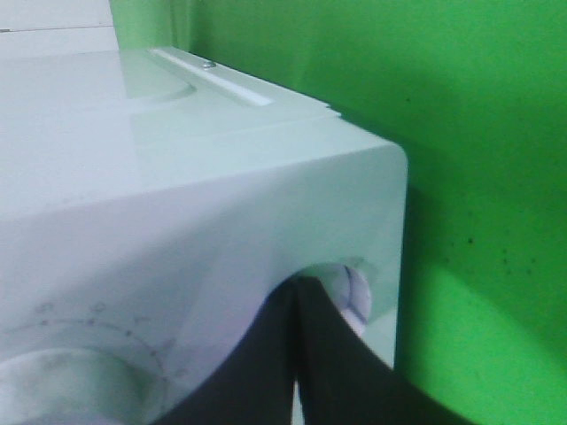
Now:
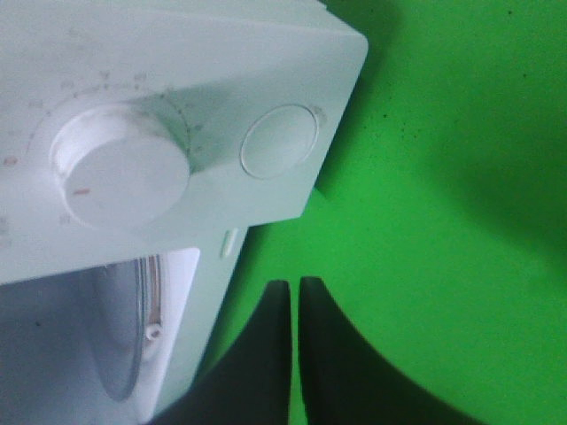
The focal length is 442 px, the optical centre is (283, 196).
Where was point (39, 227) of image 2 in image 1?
out of view
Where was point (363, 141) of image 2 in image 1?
[451, 280]
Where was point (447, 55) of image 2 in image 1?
[538, 137]
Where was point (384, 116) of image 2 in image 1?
[470, 241]
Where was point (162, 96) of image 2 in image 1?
[91, 321]
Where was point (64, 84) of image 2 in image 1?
out of view
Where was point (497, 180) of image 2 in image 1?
out of view
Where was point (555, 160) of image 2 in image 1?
out of view
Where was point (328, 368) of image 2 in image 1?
on the gripper
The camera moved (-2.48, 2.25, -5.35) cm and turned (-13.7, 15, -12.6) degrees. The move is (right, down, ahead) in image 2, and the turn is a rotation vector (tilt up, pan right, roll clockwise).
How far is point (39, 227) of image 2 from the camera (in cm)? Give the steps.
In image 1: out of view, so can't triangulate
Depth ≈ 13.9 cm
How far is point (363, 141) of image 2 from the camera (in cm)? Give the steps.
In image 1: (451, 280)
Lens distortion: small
Without the rotation = (451, 280) rotated by (13.7, -15, 12.6) degrees = (317, 192)
Disparity in y = 192 − 141 = 51 px
Pixels from centre = 192 − 196 = -4 px
Depth = (focal length × move down − pixels from centre × move ahead) ÷ disparity = (442 × 2.25 − (-4) × (-5.35)) ÷ 51 = (994.5 − 21.4) ÷ 51 = 973.1 ÷ 51 = 19.1 cm
